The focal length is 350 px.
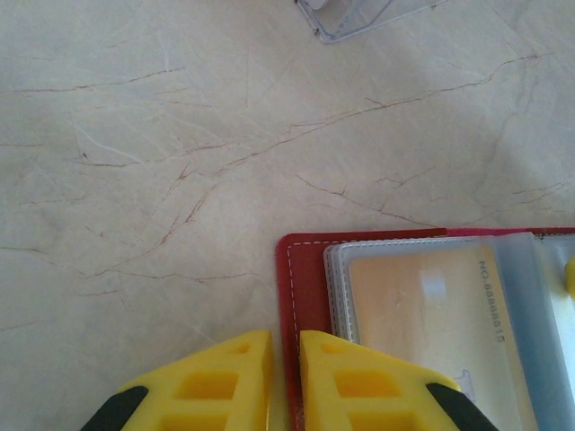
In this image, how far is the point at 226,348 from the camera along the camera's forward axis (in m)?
0.078

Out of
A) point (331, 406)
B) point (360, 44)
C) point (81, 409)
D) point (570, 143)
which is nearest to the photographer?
point (331, 406)

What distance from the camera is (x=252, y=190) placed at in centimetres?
10.5

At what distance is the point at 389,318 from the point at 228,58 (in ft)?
0.303

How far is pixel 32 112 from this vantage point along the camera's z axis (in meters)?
0.090

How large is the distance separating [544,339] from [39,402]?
143mm

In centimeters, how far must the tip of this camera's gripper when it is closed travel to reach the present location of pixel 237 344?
1.8

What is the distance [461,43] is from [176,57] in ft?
0.394

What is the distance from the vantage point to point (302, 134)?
114 millimetres

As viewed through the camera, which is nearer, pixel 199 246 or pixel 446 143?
pixel 199 246

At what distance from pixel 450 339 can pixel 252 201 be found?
71mm

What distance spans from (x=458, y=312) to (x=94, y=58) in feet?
0.423

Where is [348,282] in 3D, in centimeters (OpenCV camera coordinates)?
(1.8, 1.8, 9.7)

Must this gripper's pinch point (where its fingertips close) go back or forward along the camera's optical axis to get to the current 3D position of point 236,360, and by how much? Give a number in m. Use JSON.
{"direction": "back", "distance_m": 0.020}

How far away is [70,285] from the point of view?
8.4cm

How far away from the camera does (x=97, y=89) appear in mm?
97

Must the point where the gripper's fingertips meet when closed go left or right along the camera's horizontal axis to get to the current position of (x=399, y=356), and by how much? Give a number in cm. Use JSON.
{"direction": "right", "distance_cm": 3.1}

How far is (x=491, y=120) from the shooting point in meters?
0.145

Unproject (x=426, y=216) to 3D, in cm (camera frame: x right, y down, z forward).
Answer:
(5.0, 0.0, 12.3)

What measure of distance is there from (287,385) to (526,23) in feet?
0.639

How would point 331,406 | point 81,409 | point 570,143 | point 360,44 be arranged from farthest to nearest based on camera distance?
point 570,143 → point 360,44 → point 81,409 → point 331,406

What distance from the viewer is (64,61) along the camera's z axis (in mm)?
95

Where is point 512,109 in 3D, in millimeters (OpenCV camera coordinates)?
(100, -46, 151)

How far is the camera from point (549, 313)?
0.115 meters

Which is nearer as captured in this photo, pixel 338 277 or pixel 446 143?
pixel 338 277

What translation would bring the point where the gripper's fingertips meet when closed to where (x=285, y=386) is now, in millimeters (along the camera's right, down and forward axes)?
(0, 11, 3)
